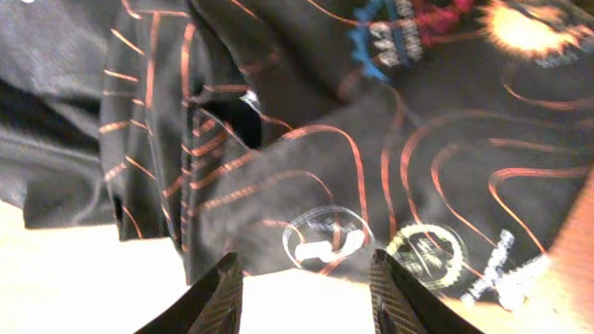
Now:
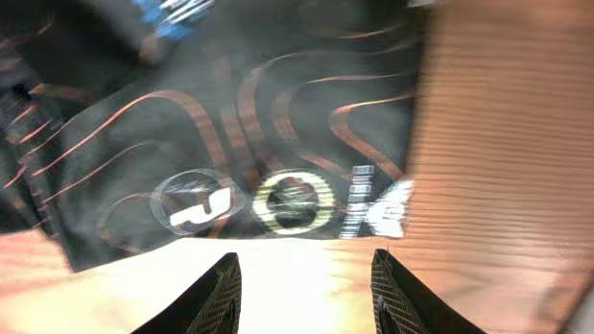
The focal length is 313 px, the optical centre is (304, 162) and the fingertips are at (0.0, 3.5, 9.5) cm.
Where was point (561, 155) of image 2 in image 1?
out of view
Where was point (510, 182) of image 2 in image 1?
out of view
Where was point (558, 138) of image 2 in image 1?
out of view
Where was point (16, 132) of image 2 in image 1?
[187, 142]
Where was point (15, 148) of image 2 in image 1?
[186, 155]
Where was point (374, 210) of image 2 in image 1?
[507, 280]
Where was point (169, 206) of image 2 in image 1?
[300, 238]
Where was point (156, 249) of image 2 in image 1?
[266, 274]
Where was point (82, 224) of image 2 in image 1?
[213, 240]
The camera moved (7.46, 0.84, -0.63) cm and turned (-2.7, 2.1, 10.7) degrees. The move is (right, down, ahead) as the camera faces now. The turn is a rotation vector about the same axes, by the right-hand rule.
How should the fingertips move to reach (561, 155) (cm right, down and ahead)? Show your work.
Match in image 1: out of view, so can't triangulate
Depth by eye ≈ 19.6 cm
Right of the camera ≈ 16.4 cm
Down from the camera ≈ -0.4 cm
From the fingertips = (right, down, depth) − fingertips = (16.4, -0.4, 19.6) − (0.0, 3.5, 9.5) = (16.4, -3.9, 10.1) cm
Between the fingers? no
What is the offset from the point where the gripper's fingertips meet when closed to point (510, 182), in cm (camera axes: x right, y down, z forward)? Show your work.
Match in image 1: out of view, so can't triangulate
Depth by eye ≈ 20.1 cm
Right of the camera ≈ 13.4 cm
Down from the camera ≈ 1.3 cm
From the fingertips = (right, down, depth) − fingertips = (13.4, 1.3, 20.1) − (0.0, 3.5, 9.5) = (13.4, -2.2, 10.6) cm
Between the fingers? no
